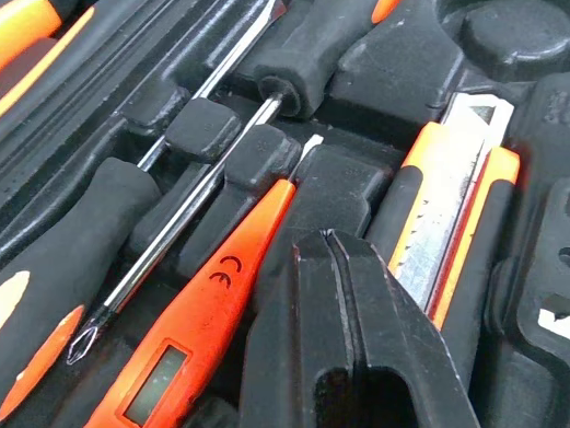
Query: Tell me how far into the scene the spot at pixel (66, 385) sits, measured from the camera. (in cm) No need to be exact. Spell it out.
Result: eleven centimetres
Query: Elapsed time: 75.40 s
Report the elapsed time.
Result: The elapsed time is 75.40 s.
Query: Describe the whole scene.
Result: A black molded tool case holds several hand tools in orange and black. Screwdrivers lie on the left, an orange tester with a small display sits near the middle, and a utility knife is on the right. Dark gripper fingers reach in from the bottom edge.
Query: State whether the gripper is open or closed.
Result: Closed, or very nearly so
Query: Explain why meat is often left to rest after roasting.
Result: Resting lets the juices settle back through the meat, so less is lost when it is cut.
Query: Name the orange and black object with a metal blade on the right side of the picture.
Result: A utility knife
Query: Please compare the spot at pixel (387, 256) and the spot at pixel (370, 299) and say which is nearer to the camera.
Result: the spot at pixel (370, 299)
